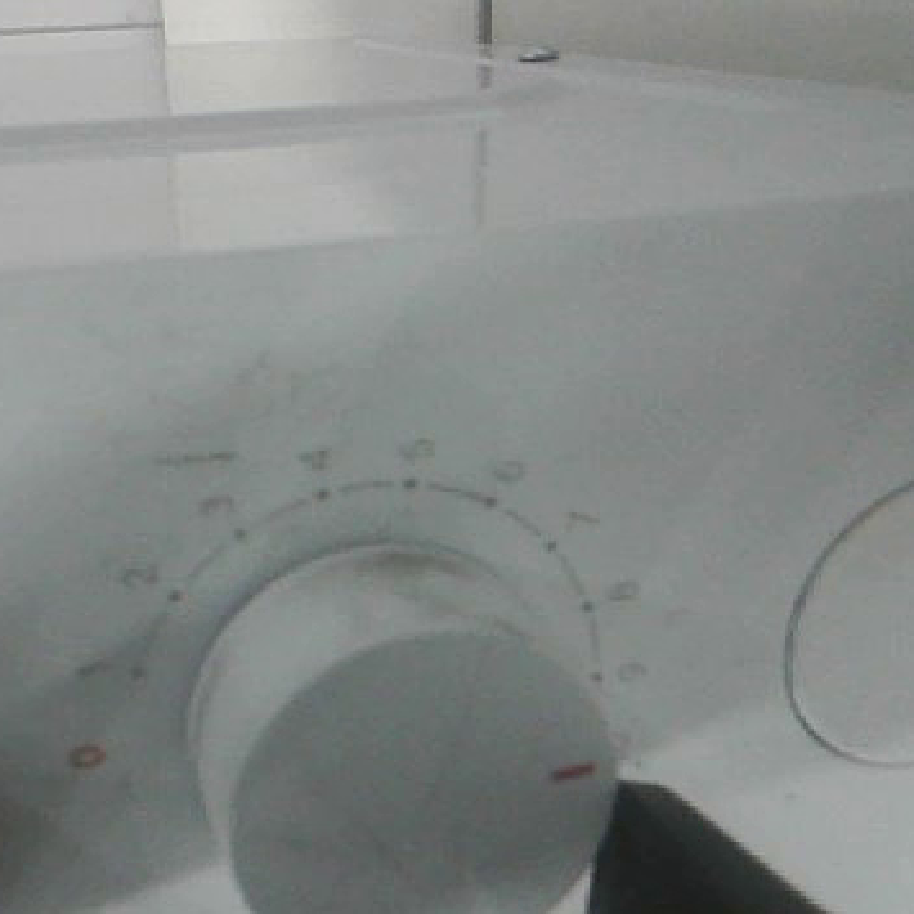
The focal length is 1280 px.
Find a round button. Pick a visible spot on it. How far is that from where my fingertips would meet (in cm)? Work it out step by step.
Where the fingertips would meet: pixel (273, 880), depth ≈ 12.0 cm
Round button: pixel (405, 763), depth ≈ 11.1 cm
Ahead = object depth − fingertip depth = 11.1 − 12.0 = -0.9 cm
Right of the fingertips ≈ 1.1 cm
Down from the fingertips ≈ -1.2 cm
Total distance = √(ahead² + right² + down²) = √((-0.9)² + 1.1² + (-1.2)²) = 1.9 cm
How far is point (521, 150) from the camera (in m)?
0.159
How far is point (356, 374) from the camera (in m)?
0.114
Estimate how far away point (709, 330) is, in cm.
11.9
